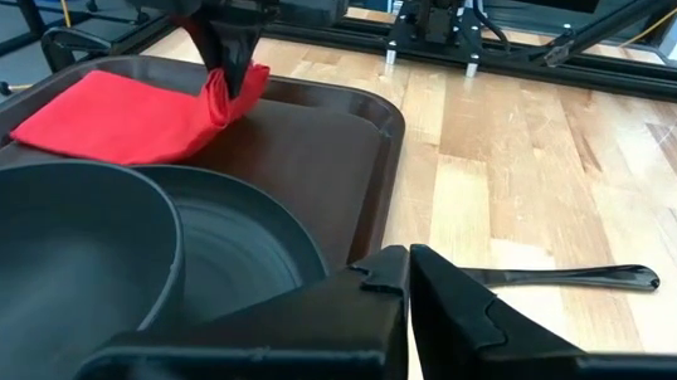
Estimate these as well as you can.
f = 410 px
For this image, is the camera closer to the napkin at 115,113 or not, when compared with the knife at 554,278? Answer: No.
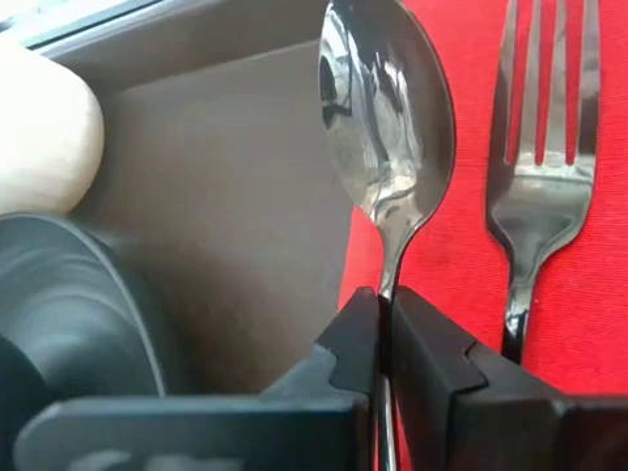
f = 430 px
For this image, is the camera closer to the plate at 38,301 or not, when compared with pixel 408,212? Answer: No.
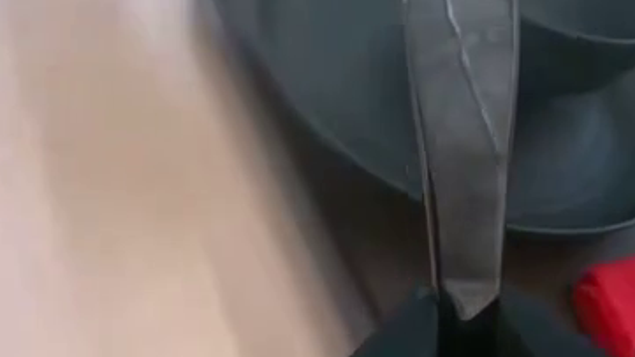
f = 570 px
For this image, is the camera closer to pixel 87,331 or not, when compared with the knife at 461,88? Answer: No.
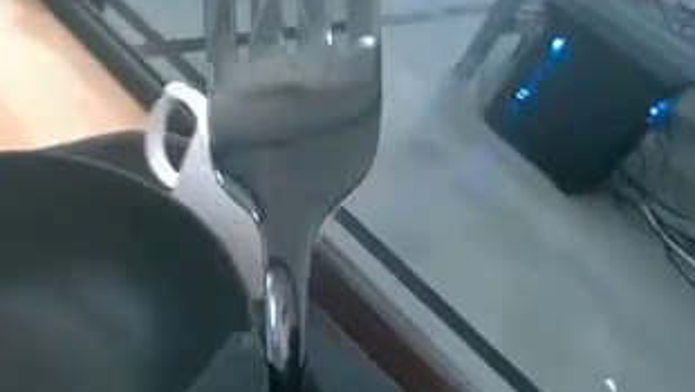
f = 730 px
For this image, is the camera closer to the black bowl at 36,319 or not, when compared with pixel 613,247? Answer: Yes.
